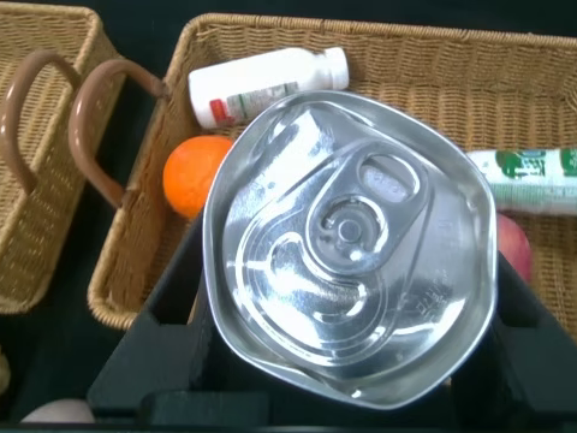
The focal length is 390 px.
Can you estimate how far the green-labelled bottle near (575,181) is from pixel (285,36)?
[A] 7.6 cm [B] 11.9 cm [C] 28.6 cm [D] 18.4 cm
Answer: [C]
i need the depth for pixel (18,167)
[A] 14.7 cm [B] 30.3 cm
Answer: [B]
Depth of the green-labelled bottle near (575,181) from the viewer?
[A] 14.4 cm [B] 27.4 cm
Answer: [B]
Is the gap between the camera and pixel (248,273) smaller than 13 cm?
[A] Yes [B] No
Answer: [A]
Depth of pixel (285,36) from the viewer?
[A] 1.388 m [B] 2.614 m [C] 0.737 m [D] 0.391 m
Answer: [D]
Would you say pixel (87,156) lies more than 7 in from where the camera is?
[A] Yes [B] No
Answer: [A]
